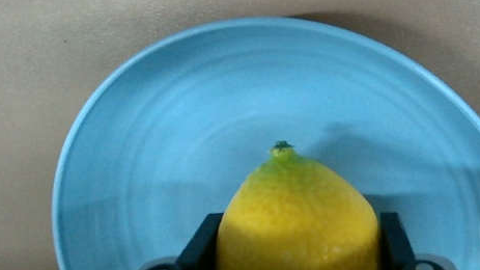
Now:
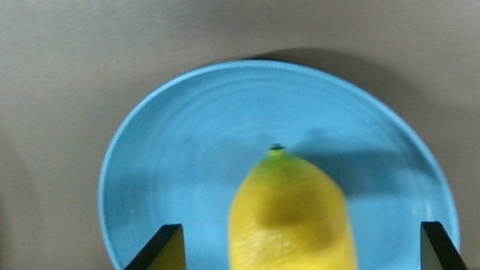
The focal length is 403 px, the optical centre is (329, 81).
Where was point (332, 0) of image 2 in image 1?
out of view
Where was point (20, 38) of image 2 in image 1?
out of view
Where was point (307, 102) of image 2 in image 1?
[331, 84]
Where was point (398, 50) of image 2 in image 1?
[456, 16]
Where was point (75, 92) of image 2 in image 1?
[35, 71]
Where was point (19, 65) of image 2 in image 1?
out of view
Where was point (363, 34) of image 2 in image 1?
out of view
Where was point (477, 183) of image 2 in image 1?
out of view
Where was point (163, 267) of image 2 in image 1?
on the gripper
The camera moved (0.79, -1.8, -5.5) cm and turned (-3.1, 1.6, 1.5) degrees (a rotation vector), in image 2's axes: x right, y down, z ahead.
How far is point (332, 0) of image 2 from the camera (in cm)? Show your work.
In image 1: out of view, so can't triangulate
Depth by eye ≈ 20.5 cm
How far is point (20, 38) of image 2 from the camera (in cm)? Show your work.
In image 1: out of view, so can't triangulate
Depth by eye ≈ 23.8 cm
